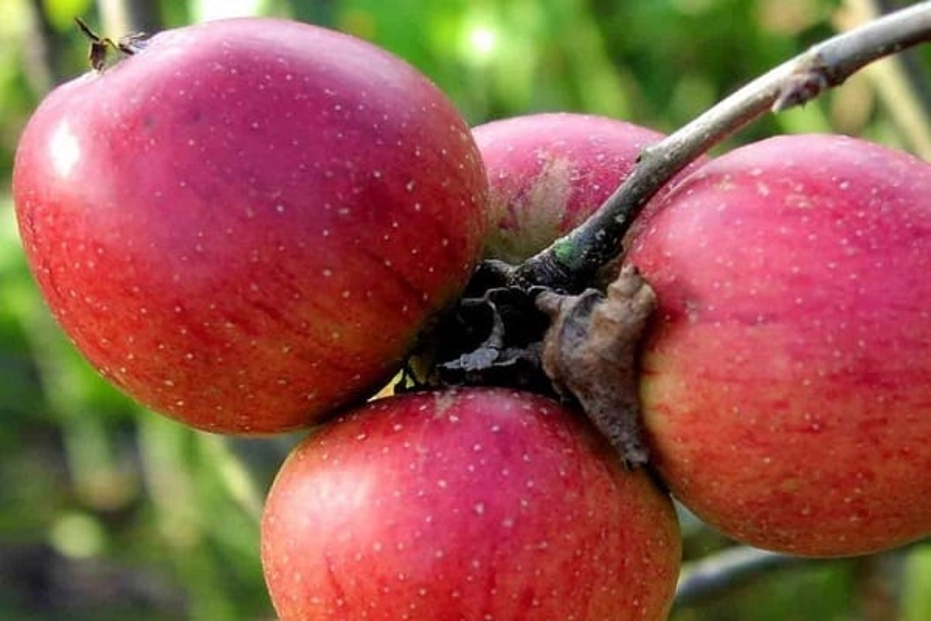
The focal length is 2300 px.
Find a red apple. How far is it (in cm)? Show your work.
Position in the image: (250, 219)
Endpoints: (22, 228), (483, 205)
Size in pixels = √((483 - 22)² + (228 - 205)²) = 462 px
Real size ≈ 6.8 cm
Distance from the camera = focal length · real size / size in pixels = 2300 · 6.8 / 462 = 33.9 cm
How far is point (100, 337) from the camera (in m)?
0.34
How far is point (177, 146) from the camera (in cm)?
33.3
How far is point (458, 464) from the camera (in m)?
0.34
